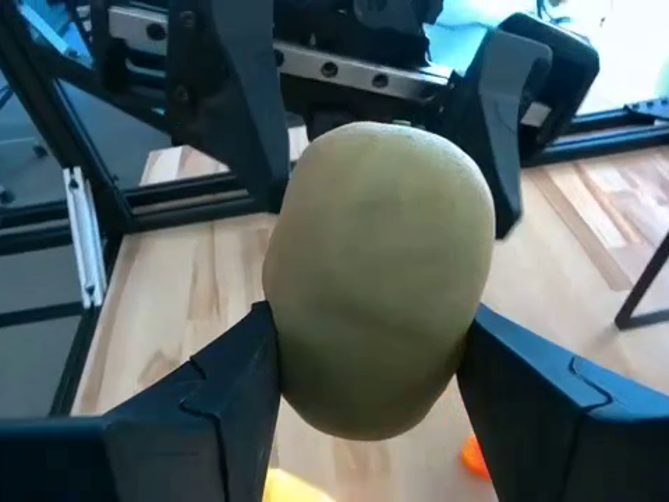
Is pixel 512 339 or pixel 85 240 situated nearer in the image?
pixel 512 339

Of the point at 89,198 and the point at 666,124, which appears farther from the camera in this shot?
the point at 666,124

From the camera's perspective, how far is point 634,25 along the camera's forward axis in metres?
2.724

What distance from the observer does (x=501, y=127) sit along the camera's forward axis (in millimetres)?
143

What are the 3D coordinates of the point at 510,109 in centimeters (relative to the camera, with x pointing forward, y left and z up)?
(15.1, -5.9, 4.7)

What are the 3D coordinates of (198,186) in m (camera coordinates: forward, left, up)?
(0.590, 0.176, 0.084)

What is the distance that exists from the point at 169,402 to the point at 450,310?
0.174ft

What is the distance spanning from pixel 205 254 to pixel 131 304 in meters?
0.096

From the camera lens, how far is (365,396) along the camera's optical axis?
0.092m

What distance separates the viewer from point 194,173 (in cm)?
63.4

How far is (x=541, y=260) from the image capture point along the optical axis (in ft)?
1.538

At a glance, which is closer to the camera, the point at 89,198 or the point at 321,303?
the point at 321,303

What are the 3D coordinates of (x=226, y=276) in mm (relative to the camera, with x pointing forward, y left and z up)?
(501, 119, -28)

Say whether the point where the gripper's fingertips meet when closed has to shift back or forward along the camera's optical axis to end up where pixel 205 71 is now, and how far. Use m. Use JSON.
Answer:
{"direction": "forward", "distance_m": 0.036}

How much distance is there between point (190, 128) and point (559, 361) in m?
0.138

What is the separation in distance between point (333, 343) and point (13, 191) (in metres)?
2.458

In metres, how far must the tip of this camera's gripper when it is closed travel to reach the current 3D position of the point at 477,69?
0.101

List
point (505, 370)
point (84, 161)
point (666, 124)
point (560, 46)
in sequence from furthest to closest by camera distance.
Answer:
point (666, 124), point (84, 161), point (560, 46), point (505, 370)

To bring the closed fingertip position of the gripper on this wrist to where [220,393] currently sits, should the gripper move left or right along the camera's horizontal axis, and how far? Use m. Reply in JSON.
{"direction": "left", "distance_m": 0.026}

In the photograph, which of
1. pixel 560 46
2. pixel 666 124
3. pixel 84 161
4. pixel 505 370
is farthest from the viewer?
pixel 666 124

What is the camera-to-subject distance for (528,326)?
0.416m

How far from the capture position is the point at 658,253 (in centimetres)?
33.8

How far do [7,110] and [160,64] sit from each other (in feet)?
9.978

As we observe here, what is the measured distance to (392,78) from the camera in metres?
0.172

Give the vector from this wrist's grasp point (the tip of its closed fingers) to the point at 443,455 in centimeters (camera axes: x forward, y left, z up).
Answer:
(23.7, -7.3, -13.8)

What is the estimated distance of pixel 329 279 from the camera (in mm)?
87

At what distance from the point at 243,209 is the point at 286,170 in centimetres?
46.9
